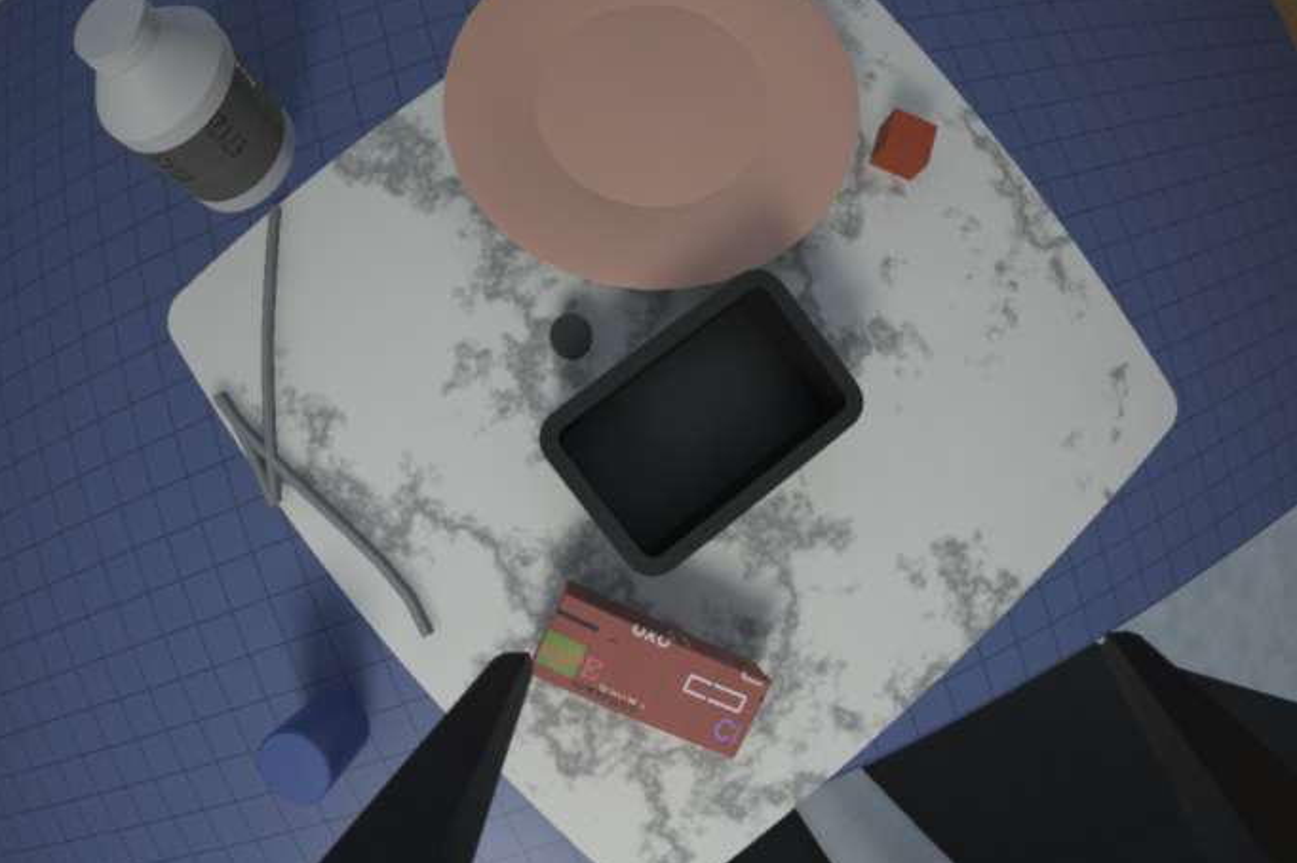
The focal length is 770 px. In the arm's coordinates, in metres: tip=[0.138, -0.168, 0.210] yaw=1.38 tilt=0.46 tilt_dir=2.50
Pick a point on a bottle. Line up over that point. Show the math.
Bottle: pixel (185, 99)
Where the gripper would land: (666, 530)
Offset right in the picture ~ -0.182 m
Offset up in the picture ~ 0.156 m
Picture right, in the arm's axes = (cos(yaw), sin(yaw)) = (cos(1.38), sin(1.38)) = (0.190, 0.982)
Picture up, in the arm's axes = (-sin(yaw), cos(yaw)) = (-0.982, 0.190)
Move = offset right * picture right + offset up * picture up = -0.182 * (0.190, 0.982) + 0.156 * (-0.982, 0.190) = (-0.188, -0.149) m
Goal = tip + move = (0.138, -0.168) + (-0.188, -0.149) = (-0.050, -0.317) m
Distance to move = sqrt((-0.188)**2 + (-0.149)**2) = 0.240 m
Already lined up (within 0.02 m)? 0.240 >= 0.02, so no
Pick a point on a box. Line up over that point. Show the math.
Box: pixel (649, 671)
Where the gripper would land: (666, 530)
Offset right in the picture ~ -0.011 m
Offset up in the picture ~ -0.053 m
Picture right, in the arm's axes = (cos(yaw), sin(yaw)) = (cos(1.38), sin(1.38)) = (0.190, 0.982)
Picture up, in the arm's axes = (-sin(yaw), cos(yaw)) = (-0.982, 0.190)
Move = offset right * picture right + offset up * picture up = -0.011 * (0.190, 0.982) + (-0.053) * (-0.982, 0.190) = (0.050, -0.021) m
Goal = tip + move = (0.138, -0.168) + (0.050, -0.021) = (0.188, -0.189) m
Distance to move = sqrt(0.050**2 + (-0.021)**2) = 0.054 m
Already lined up (within 0.02 m)? 0.054 >= 0.02, so no
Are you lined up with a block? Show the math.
Block: pixel (904, 145)
Where the gripper would land: (666, 530)
Offset right in the picture ~ 0.108 m
Offset up in the picture ~ 0.169 m
Picture right, in the arm's axes = (cos(yaw), sin(yaw)) = (cos(1.38), sin(1.38)) = (0.190, 0.982)
Picture up, in the arm's axes = (-sin(yaw), cos(yaw)) = (-0.982, 0.190)
Move = offset right * picture right + offset up * picture up = 0.108 * (0.190, 0.982) + 0.169 * (-0.982, 0.190) = (-0.145, 0.138) m
Goal = tip + move = (0.138, -0.168) + (-0.145, 0.138) = (-0.007, -0.030) m
Distance to move = sqrt((-0.145)**2 + 0.138**2) = 0.200 m
Lined up (within 0.02 m)? 0.200 >= 0.02, so no
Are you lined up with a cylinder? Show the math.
Cylinder: pixel (314, 747)
Where the gripper would land: (666, 530)
Offset right in the picture ~ -0.139 m
Offset up in the picture ~ -0.077 m
Picture right, in the arm's axes = (cos(yaw), sin(yaw)) = (cos(1.38), sin(1.38)) = (0.190, 0.982)
Picture up, in the arm's axes = (-sin(yaw), cos(yaw)) = (-0.982, 0.190)
Move = offset right * picture right + offset up * picture up = -0.139 * (0.190, 0.982) + (-0.077) * (-0.982, 0.190) = (0.049, -0.151) m
Goal = tip + move = (0.138, -0.168) + (0.049, -0.151) = (0.187, -0.319) m
Distance to move = sqrt(0.049**2 + (-0.151)**2) = 0.159 m
Lined up (within 0.02 m)? 0.159 >= 0.02, so no
